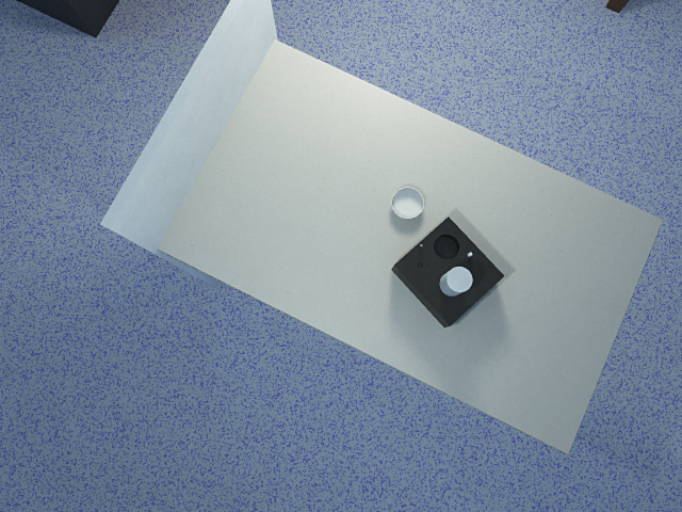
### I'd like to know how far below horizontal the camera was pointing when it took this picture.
80°.

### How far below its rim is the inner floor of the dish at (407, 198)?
15 mm.

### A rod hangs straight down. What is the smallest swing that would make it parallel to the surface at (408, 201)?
90°.

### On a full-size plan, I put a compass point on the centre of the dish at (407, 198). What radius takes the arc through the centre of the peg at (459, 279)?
185 mm.

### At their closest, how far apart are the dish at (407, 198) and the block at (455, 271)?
44 mm.

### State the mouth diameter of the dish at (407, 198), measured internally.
63 mm.

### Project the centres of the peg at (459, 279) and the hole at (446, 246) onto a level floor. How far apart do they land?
72 mm.

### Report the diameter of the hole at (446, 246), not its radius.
49 mm.

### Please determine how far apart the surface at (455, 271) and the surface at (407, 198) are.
220 mm.

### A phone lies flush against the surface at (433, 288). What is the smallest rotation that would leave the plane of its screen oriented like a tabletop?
0°.

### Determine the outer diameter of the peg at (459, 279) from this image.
46 mm.

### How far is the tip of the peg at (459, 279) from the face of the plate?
69 mm.

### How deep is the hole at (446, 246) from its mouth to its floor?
21 mm.

